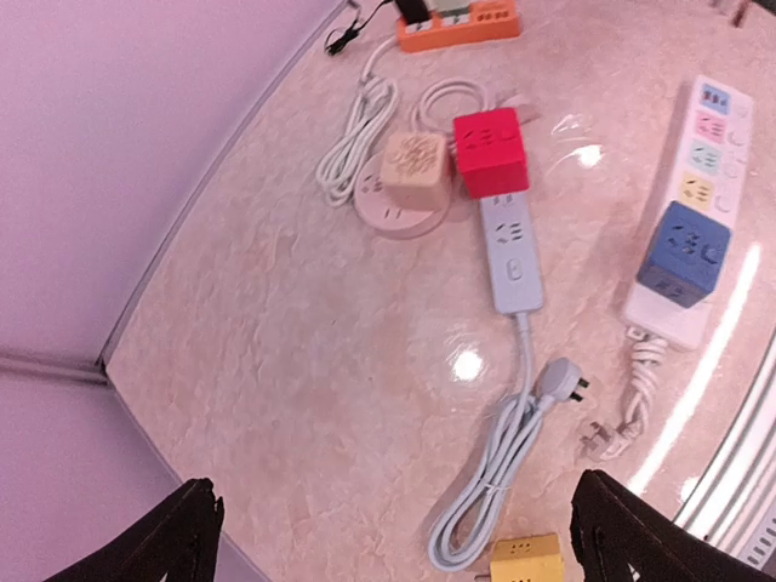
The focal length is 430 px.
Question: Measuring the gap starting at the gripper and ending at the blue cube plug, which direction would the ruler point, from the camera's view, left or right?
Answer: Right.

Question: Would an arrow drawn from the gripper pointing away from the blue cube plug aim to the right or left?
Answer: Left.

